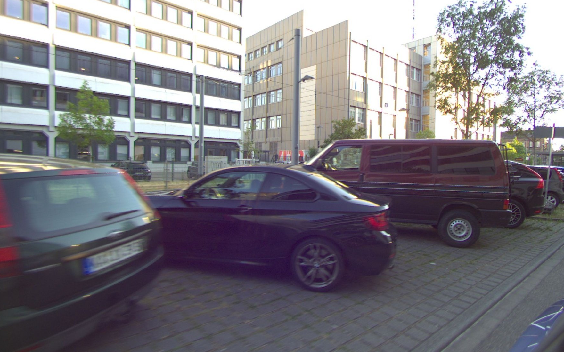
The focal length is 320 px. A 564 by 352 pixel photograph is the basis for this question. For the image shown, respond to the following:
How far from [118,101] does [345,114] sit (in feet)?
96.2

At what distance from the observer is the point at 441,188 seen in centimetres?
586

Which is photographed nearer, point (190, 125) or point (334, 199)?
point (334, 199)

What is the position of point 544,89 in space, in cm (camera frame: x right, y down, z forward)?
(1416, -451, 1684)

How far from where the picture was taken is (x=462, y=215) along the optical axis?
581cm

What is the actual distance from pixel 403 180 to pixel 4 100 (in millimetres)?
29736

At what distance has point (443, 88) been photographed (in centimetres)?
995

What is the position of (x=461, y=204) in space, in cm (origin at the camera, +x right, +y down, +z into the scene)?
(342, 52, 603)

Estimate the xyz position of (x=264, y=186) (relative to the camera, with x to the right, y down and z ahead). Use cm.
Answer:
(-21, 13, 393)

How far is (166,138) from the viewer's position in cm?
3183

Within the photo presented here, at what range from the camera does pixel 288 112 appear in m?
55.1

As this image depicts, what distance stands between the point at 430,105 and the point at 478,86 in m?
53.3

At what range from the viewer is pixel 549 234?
278 inches

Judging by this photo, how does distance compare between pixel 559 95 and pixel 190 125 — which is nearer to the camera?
pixel 559 95

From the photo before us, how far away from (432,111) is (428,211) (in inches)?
2328

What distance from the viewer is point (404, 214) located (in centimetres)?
605

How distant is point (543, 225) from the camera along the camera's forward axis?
26.5 ft

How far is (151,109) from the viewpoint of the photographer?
30.8m

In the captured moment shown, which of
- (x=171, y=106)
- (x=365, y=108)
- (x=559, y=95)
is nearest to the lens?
(x=559, y=95)

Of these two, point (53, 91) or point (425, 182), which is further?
point (53, 91)

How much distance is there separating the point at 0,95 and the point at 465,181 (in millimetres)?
30837

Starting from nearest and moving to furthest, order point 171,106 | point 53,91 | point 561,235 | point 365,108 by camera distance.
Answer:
1. point 561,235
2. point 53,91
3. point 171,106
4. point 365,108

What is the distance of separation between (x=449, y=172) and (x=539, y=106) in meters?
16.4
